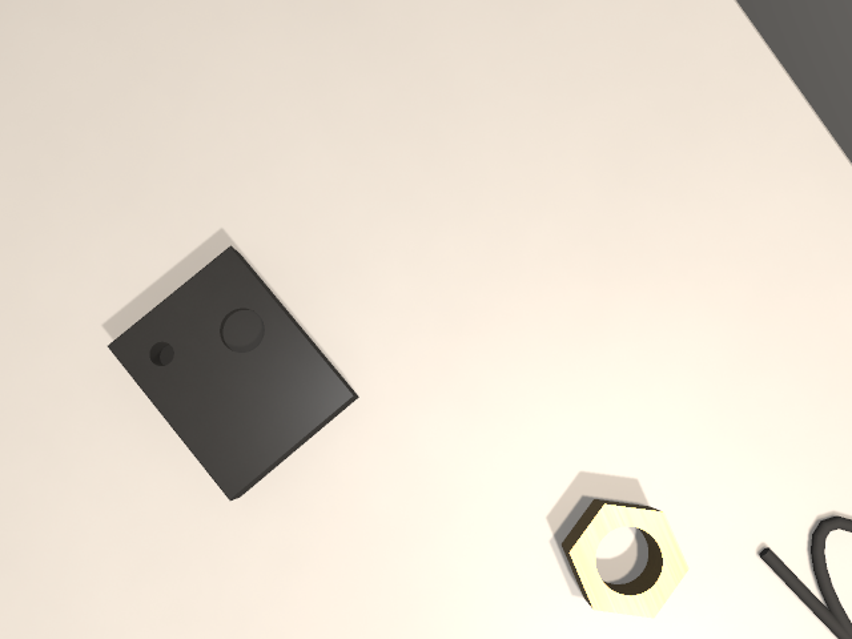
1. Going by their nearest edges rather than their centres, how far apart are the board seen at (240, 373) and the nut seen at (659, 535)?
0.099 meters
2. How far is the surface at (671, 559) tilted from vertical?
90°
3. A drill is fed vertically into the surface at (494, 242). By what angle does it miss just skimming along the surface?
90°
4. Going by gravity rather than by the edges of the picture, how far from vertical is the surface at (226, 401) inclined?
90°
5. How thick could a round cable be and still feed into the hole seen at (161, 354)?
0.010 meters
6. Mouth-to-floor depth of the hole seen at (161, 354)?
0.012 meters
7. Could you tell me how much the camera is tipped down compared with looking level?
83°
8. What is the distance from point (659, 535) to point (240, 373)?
0.170 meters
